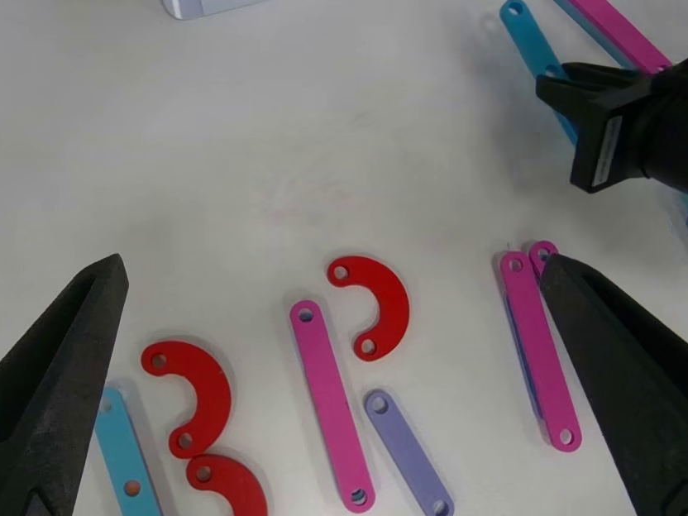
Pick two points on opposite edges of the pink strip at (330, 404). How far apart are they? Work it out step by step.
Actual size ≈ 13.3 cm
Edges: (301, 301), (362, 512)
Apparent size = √((362 - 301)² + (512 - 301)²) = 220 px
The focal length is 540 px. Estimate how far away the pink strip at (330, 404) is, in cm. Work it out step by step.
Depth = focal length × actual size / apparent size = 540 × 13.3 / 220 = 32.6 cm
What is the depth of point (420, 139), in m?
0.372
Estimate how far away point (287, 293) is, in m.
0.344
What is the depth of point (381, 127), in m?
0.372
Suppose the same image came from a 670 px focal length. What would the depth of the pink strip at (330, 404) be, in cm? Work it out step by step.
Depth = focal length × actual size / apparent size = 670 × 13.3 / 220 = 40.5 cm
